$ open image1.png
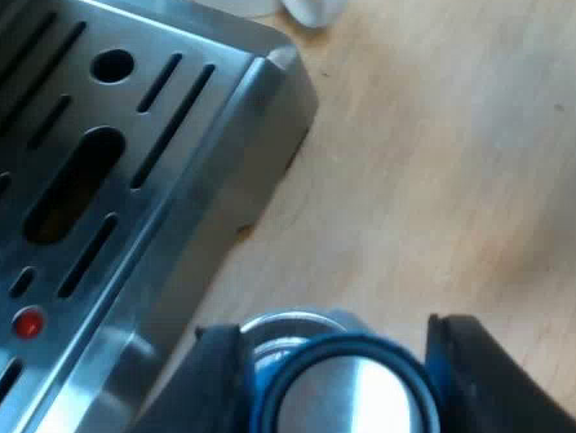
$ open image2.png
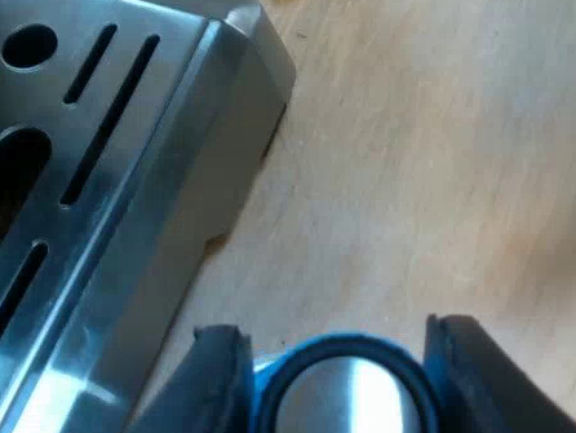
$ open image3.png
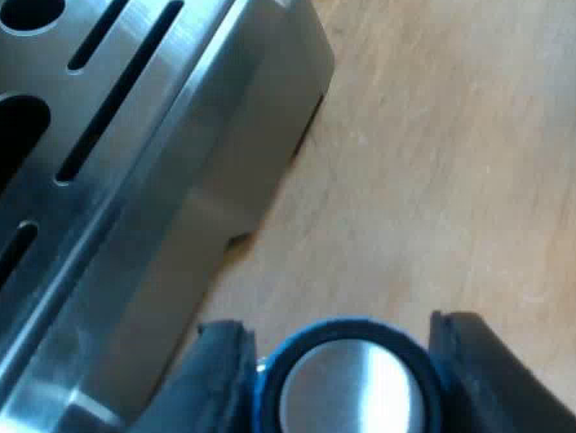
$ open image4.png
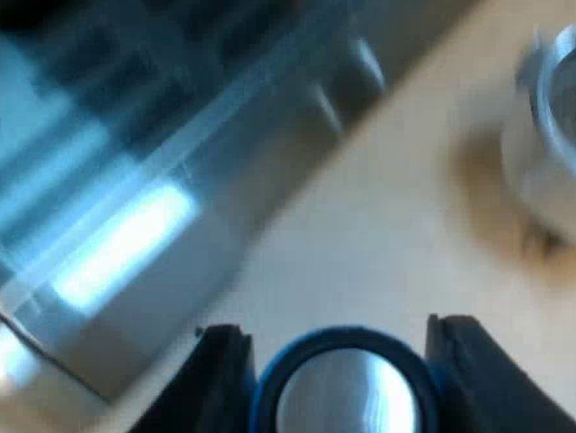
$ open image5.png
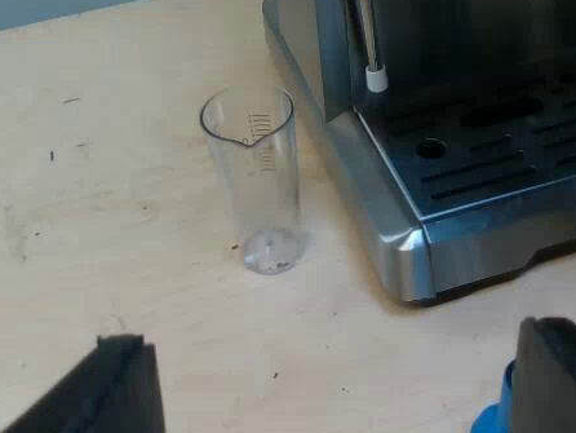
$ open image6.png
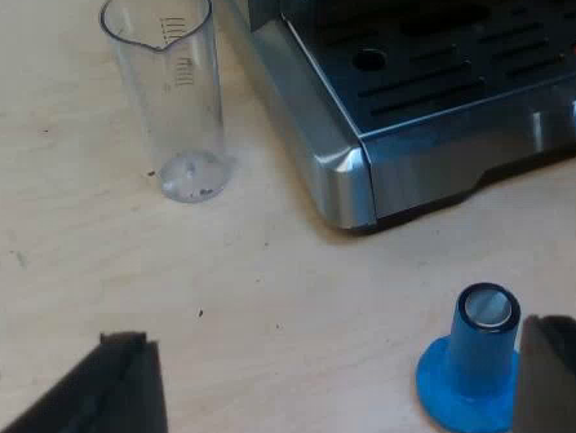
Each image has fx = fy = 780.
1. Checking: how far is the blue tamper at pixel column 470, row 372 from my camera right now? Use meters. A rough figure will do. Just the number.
0.34
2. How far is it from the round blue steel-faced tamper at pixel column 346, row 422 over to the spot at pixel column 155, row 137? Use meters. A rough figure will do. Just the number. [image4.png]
0.13
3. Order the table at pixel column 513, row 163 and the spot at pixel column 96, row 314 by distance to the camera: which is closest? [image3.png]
spot at pixel column 96, row 314
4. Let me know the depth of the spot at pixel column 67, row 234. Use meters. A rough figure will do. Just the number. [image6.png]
0.44
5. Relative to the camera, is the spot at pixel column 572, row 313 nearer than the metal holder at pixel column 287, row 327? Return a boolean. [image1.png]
False
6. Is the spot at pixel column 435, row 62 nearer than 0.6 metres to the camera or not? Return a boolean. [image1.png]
True
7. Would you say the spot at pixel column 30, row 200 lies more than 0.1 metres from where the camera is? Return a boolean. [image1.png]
True
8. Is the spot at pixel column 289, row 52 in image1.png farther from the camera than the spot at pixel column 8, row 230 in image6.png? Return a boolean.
False
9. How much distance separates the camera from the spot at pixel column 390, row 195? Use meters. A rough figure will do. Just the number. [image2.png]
0.29
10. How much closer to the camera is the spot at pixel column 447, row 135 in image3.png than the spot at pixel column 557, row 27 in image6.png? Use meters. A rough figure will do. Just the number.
0.17
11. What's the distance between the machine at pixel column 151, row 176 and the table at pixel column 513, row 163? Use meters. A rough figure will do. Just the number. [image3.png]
0.13
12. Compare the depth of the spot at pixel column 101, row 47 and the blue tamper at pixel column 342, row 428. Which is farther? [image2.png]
spot at pixel column 101, row 47
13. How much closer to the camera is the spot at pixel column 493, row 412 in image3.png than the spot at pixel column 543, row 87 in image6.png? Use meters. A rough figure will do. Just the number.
0.32
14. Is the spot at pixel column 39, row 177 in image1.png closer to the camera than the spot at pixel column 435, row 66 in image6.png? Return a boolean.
True
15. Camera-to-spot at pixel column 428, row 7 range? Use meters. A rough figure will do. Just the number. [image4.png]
0.25
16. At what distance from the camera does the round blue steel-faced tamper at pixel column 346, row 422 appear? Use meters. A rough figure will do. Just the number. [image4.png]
0.10
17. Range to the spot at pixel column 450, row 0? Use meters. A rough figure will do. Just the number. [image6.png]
0.46
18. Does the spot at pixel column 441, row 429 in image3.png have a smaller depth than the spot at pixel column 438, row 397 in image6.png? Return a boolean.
True
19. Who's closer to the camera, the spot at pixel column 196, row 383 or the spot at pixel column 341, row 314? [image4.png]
spot at pixel column 196, row 383
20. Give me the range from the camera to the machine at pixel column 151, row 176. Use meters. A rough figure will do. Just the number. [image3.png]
0.20
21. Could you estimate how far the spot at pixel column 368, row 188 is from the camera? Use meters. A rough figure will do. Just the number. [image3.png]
0.26
